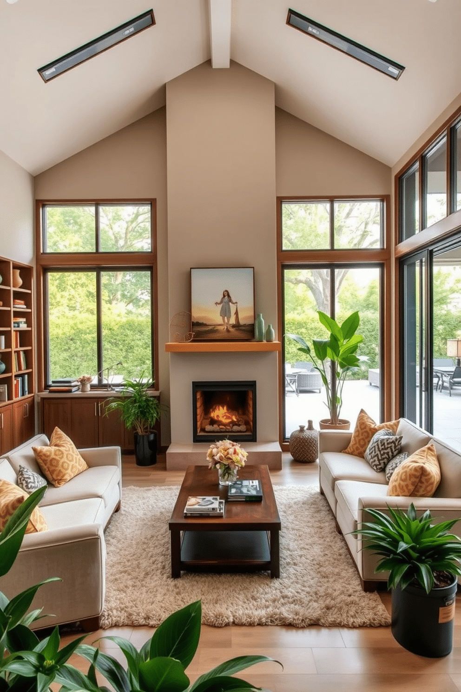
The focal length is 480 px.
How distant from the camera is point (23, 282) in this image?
5.96 meters

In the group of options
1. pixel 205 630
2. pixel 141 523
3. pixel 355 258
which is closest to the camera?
pixel 205 630

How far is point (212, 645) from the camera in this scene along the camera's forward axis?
2.47 metres

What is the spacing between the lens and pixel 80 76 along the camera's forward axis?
4.82 m

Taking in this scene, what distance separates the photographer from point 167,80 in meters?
5.85

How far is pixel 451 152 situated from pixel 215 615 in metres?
4.14

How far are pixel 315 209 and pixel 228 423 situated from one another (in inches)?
117

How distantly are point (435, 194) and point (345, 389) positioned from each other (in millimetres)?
2702

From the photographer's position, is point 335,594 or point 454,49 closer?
point 335,594

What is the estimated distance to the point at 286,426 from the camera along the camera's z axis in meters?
6.39

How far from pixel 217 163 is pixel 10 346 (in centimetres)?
325

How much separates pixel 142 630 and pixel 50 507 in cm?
115

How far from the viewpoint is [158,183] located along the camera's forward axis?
6328mm

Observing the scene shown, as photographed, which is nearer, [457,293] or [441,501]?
[441,501]

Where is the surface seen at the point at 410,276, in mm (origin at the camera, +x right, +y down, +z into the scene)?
(2125, -816, 5723)

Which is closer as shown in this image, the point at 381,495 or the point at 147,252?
the point at 381,495

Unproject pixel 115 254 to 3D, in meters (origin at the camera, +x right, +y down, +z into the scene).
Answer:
(-1.49, -1.20, 6.30)

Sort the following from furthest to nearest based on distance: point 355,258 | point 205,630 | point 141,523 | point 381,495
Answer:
point 355,258 → point 141,523 → point 381,495 → point 205,630

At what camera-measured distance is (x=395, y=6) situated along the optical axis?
3705 mm

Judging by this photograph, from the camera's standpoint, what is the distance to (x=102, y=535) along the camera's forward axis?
2.66 metres

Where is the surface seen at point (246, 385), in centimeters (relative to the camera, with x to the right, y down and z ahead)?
(19, 48, 590)

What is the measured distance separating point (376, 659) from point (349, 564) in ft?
3.00

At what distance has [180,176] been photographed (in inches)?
233
